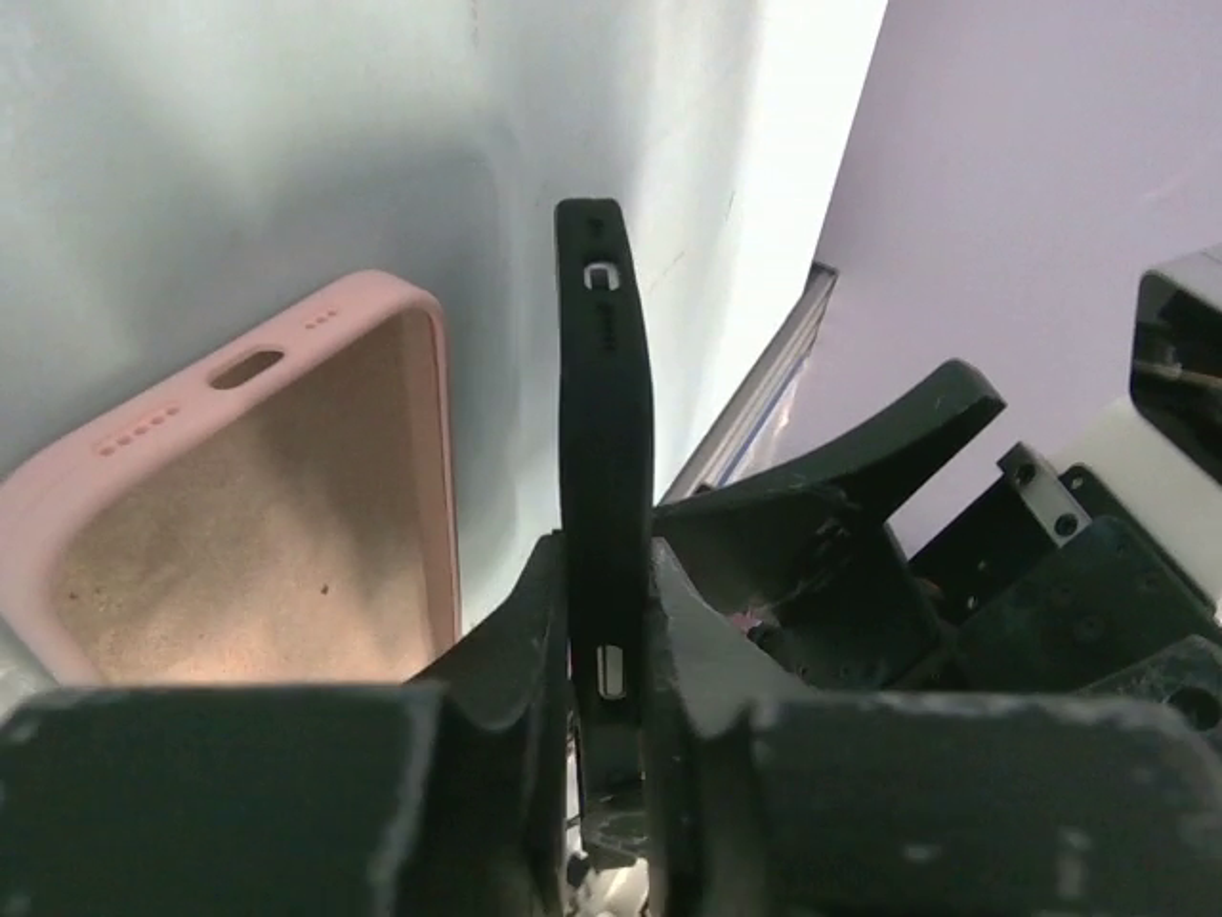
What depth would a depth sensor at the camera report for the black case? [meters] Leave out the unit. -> 0.110
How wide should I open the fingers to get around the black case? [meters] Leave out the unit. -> 0.013
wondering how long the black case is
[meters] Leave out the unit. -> 0.131
